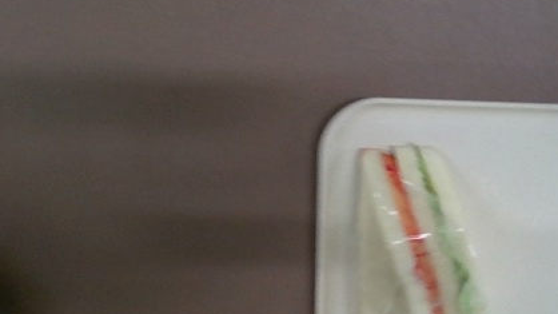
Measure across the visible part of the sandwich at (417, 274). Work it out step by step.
Actual size ~ 7.4 cm
Edges: (361, 288), (473, 261)
Apparent size = sqrt((473 - 361)**2 + (288 - 261)**2) = 115 px
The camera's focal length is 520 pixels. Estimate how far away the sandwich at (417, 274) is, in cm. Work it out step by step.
Depth = focal length * actual size / apparent size = 520 * 7.4 / 115 = 33.5 cm
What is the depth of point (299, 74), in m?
0.31
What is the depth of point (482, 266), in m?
0.34
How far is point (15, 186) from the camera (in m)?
0.32
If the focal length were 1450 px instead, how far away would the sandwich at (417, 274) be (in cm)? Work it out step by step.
Depth = focal length * actual size / apparent size = 1450 * 7.4 / 115 = 93.3 cm
